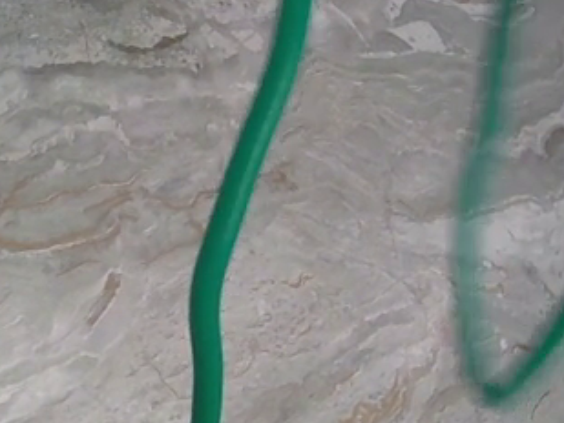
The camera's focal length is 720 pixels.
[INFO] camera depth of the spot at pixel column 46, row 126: 283 mm
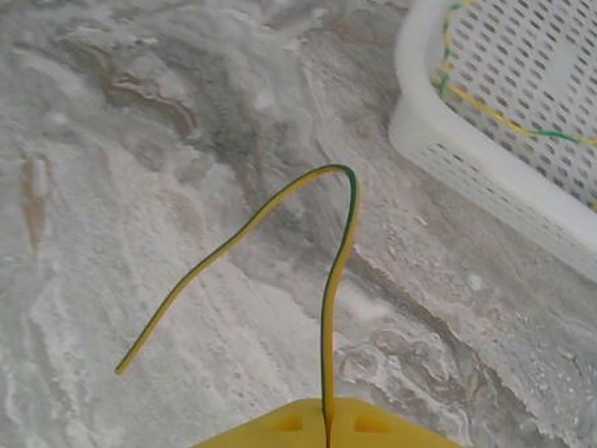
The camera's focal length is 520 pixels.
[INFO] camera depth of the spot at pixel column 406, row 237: 325 mm
